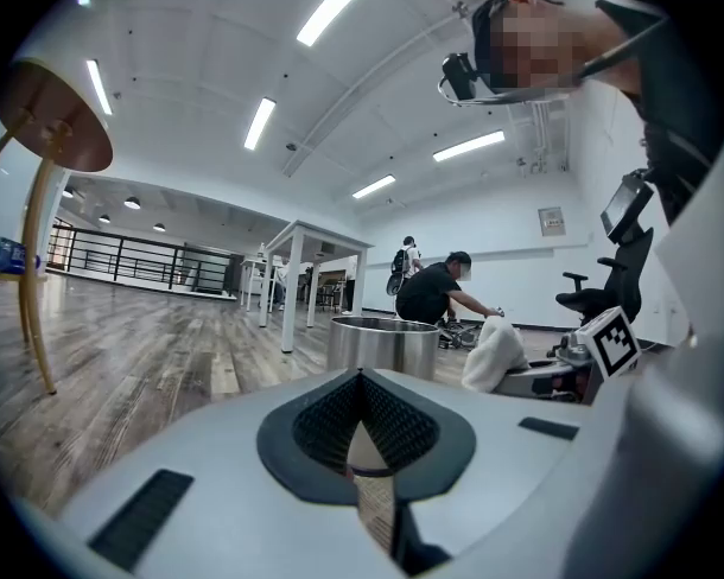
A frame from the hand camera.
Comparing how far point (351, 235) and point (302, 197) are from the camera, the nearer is point (302, 197).
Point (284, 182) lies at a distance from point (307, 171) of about 0.7 m.
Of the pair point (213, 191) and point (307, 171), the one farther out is point (307, 171).
